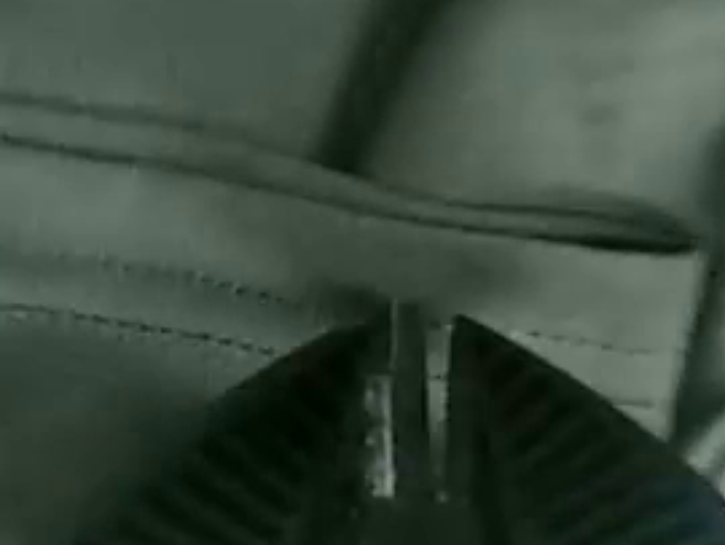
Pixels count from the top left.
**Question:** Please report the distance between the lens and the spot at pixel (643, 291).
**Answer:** 13.7 centimetres from the camera.

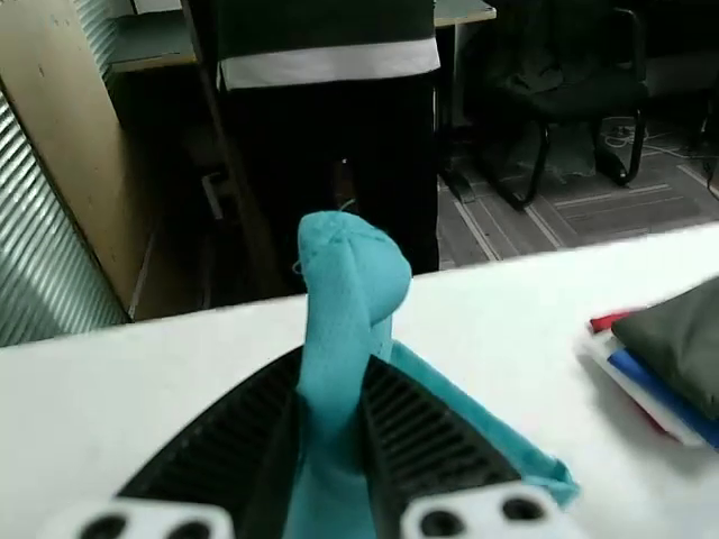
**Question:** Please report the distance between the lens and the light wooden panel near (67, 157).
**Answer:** 116.7 centimetres from the camera.

